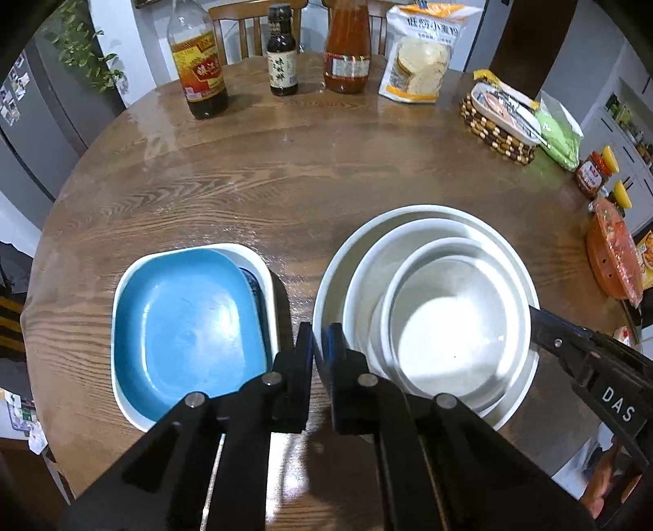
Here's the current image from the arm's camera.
<question>what depth is the outermost bowl @ (408, 213) at
No need to be exact. Reply in plain English.</question>
<answer>Somewhere near 14 centimeters.</answer>
<question>please estimate depth for the white rectangular dish @ (266, 278)
No need to be exact. Reply in plain English.</question>
<answer>Maybe 17 centimeters.</answer>
<question>Okay, the blue plate @ (184, 327) versus the snack bag @ (420, 61): which one's closer to the camera? Reply in plain English.</question>
<answer>The blue plate.</answer>
<question>What distance separates the round wooden table @ (286, 172) from the camera? No need to be exact. Reply in plain English.</question>
<answer>I'd estimate 25 centimeters.</answer>
